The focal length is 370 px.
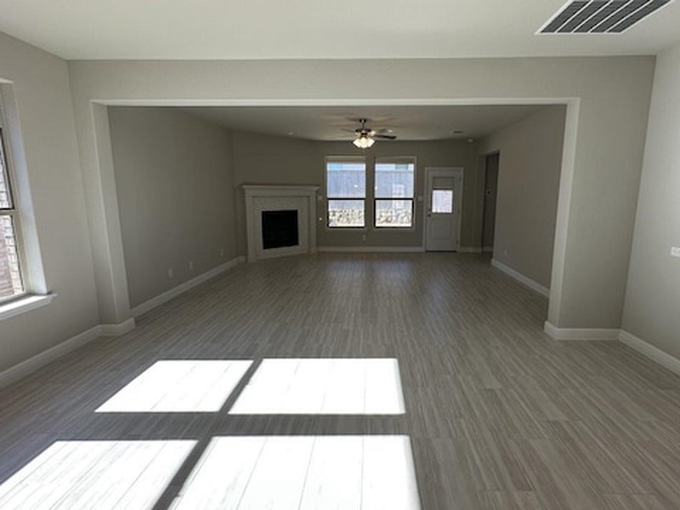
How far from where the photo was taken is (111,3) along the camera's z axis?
8.24 ft

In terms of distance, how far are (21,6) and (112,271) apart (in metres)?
2.28

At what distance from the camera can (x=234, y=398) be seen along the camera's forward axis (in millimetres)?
2777

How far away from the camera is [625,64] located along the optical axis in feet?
10.4

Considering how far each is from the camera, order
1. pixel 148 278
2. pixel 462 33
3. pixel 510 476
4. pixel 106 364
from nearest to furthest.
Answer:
pixel 510 476 < pixel 462 33 < pixel 106 364 < pixel 148 278

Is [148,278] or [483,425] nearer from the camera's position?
[483,425]

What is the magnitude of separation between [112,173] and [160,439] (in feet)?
9.12

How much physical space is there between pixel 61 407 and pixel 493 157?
8.74 meters

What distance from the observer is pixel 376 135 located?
673 cm

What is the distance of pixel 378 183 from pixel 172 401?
23.5ft

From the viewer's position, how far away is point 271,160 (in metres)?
8.39

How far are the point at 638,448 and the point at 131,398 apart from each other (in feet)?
11.1

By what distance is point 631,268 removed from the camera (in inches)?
135

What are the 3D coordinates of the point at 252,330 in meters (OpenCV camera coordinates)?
(-0.93, 0.82, 4.10)

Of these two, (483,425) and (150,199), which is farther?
(150,199)

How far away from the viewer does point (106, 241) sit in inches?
154

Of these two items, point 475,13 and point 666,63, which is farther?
point 666,63

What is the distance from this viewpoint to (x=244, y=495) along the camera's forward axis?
1893 mm

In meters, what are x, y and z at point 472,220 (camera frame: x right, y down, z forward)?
(3.29, -0.85, 8.91)

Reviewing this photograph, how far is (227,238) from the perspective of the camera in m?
7.45

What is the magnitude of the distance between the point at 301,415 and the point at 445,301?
3.10 meters

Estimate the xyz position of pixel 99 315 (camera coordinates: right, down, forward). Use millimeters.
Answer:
(-2473, 626, 4039)

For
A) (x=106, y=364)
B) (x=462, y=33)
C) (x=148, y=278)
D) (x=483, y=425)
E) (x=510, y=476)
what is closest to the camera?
(x=510, y=476)
